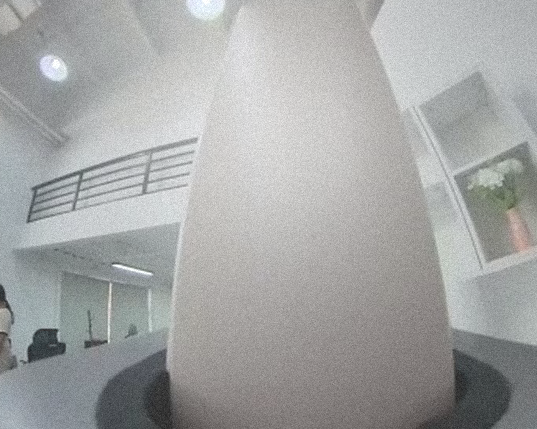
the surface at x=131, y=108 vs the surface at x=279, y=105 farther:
The surface at x=131, y=108.
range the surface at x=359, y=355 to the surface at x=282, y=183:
0.07 m.
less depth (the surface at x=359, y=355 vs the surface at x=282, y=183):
The surface at x=359, y=355.
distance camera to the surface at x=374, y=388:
0.06 m.
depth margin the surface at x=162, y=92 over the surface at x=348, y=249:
3.72 m.
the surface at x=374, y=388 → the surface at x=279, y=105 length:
0.12 m.
